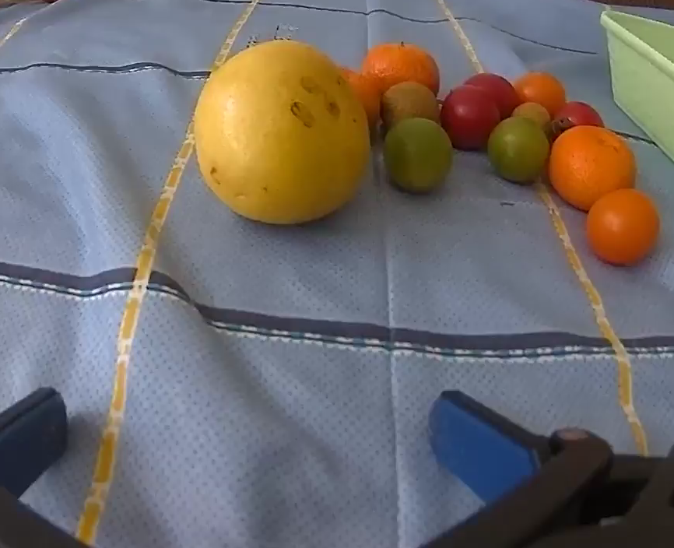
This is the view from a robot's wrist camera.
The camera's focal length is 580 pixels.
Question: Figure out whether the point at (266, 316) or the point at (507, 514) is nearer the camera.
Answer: The point at (507, 514).

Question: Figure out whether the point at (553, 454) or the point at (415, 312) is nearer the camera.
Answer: The point at (553, 454).

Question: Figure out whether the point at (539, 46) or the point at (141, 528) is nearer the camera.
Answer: The point at (141, 528).

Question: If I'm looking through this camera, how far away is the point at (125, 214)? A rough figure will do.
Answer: 196mm.

